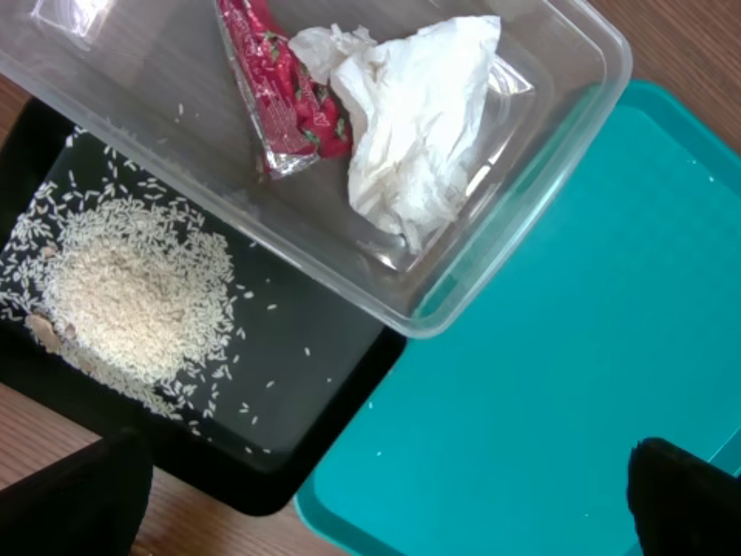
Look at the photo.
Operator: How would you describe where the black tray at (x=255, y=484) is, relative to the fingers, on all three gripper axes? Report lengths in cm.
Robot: 11 left, then 24 down, then 21 forward
